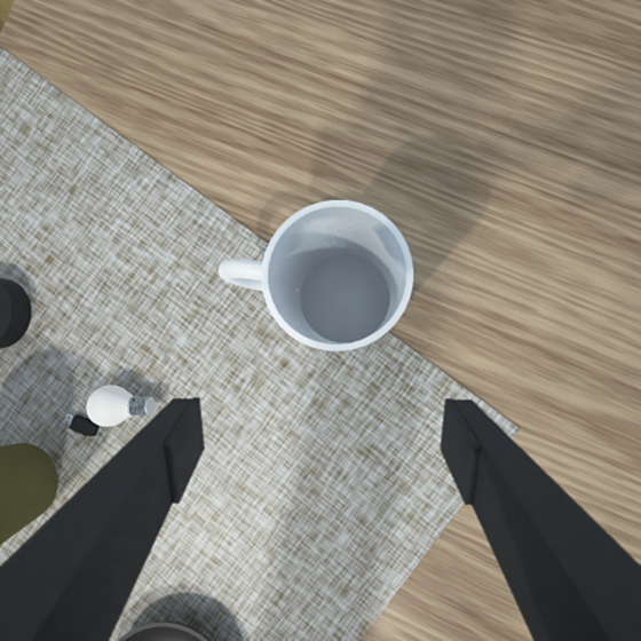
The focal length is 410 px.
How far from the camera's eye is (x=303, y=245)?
0.243 meters

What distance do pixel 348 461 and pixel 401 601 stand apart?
0.105 m

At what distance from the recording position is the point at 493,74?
307 mm

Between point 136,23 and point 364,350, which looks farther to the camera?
point 136,23

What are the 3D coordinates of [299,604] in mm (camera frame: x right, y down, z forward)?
(-15, 206, 300)

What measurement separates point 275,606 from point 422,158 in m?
0.347

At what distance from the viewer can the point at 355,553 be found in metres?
0.298

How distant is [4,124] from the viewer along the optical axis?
13.42 inches

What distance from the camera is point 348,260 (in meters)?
0.304

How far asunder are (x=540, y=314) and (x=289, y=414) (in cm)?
19.6

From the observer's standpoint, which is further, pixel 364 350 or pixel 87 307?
pixel 87 307

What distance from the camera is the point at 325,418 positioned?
305mm

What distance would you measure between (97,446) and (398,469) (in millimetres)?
230

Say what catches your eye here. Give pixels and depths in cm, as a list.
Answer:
- mug (332, 275): 30.5 cm
- plug (81, 425): 31.6 cm
- bulb (117, 405): 29.4 cm

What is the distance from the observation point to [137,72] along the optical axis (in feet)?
1.096

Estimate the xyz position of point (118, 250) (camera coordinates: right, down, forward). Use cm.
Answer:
(-15.9, -5.6, 32.6)

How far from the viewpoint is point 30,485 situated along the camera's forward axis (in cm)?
29.1

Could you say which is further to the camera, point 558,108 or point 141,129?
point 141,129
